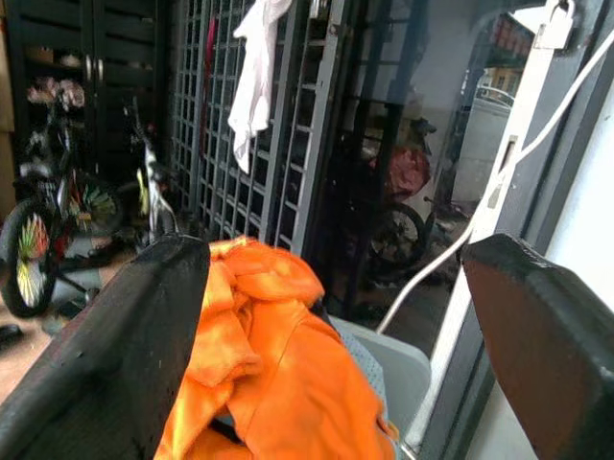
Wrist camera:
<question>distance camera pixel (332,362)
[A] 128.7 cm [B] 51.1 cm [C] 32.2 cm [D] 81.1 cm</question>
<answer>[C]</answer>
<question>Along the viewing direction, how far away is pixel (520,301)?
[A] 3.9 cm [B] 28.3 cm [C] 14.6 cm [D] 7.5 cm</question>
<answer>[D]</answer>
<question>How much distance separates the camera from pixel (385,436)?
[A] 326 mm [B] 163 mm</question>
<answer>[A]</answer>
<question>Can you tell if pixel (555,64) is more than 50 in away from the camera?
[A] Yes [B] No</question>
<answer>[B]</answer>
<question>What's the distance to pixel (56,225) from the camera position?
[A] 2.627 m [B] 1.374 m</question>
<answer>[B]</answer>
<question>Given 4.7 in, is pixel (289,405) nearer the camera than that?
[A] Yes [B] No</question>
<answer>[B]</answer>
